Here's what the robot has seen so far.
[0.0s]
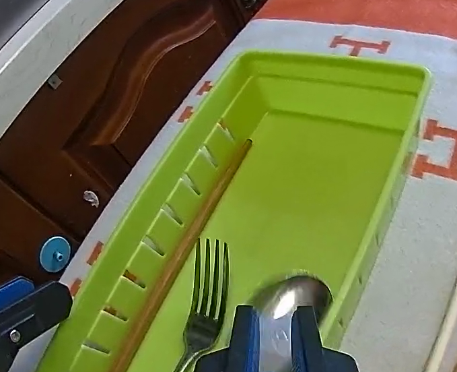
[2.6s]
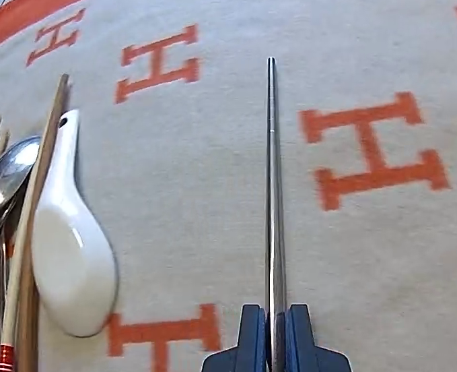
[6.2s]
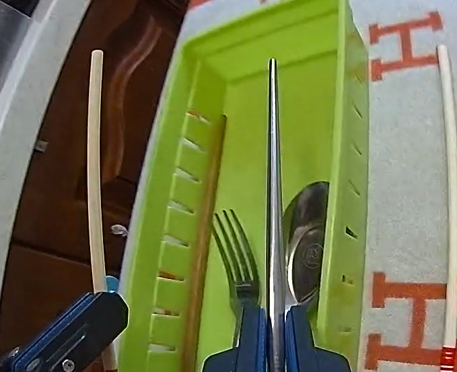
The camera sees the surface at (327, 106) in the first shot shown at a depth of 0.24 m.
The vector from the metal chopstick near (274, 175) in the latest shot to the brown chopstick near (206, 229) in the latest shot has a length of 0.11 m.
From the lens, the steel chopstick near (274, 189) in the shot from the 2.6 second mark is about 0.15 m away.
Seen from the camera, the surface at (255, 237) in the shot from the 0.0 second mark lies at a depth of 0.22 m.
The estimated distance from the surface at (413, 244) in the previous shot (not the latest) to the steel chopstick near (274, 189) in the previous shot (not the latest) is 0.05 m.
